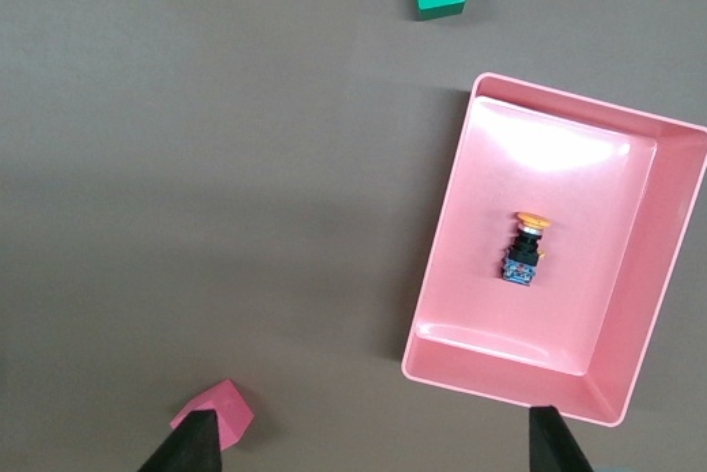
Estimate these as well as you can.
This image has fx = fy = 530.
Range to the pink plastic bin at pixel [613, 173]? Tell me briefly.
Somewhere near 0.607m.

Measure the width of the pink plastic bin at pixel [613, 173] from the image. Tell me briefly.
Roughly 0.251m.

